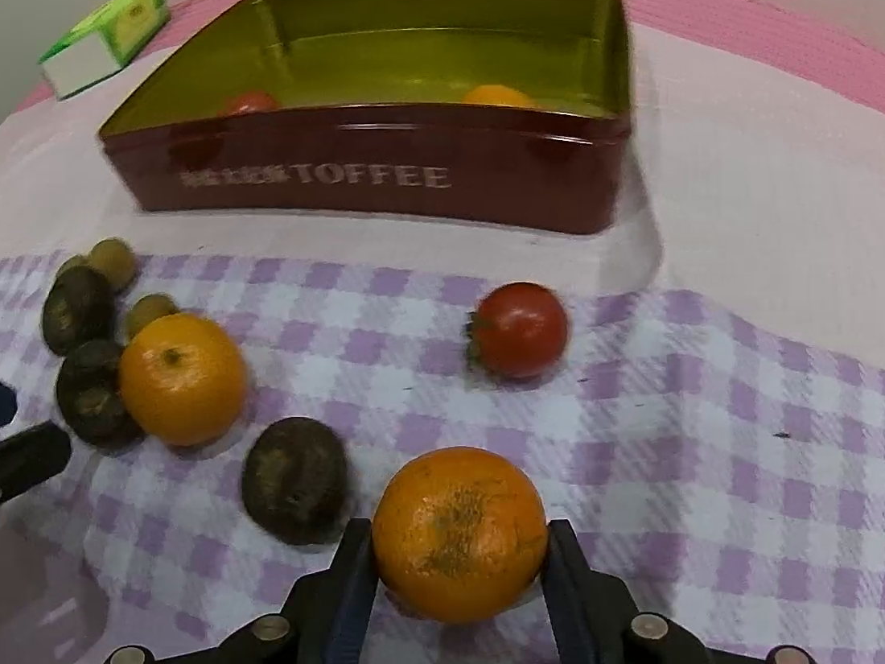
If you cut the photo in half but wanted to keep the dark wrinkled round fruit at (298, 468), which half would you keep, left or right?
left

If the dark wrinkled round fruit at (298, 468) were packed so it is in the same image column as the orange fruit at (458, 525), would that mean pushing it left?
no

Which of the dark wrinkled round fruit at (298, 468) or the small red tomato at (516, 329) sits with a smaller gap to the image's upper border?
the small red tomato

